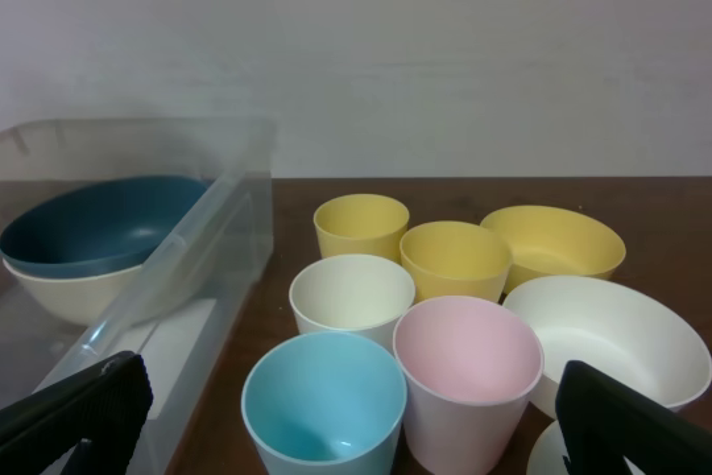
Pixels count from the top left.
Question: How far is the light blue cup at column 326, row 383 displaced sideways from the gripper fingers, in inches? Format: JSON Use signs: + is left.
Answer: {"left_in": 0.5}

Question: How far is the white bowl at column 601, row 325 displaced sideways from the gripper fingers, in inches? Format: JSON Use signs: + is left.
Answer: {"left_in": -7.6}

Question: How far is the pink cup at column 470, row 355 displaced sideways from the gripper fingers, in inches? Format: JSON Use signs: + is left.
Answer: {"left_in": -2.9}

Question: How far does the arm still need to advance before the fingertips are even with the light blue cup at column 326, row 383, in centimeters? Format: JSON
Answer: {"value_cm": 11.5}

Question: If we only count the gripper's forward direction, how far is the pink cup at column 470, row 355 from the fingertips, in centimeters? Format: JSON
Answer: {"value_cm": 13.5}

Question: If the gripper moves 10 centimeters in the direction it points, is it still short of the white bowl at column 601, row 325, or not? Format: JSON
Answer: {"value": true}

